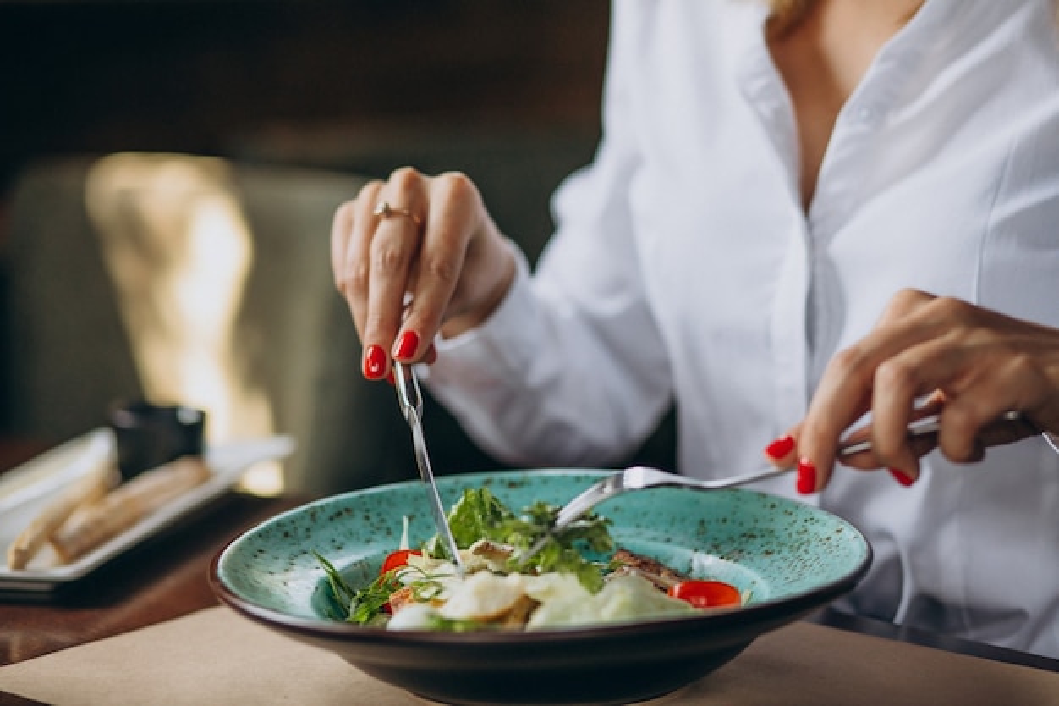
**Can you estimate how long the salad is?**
0.162 m

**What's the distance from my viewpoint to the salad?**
0.715 m

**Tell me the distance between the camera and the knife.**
0.832 m

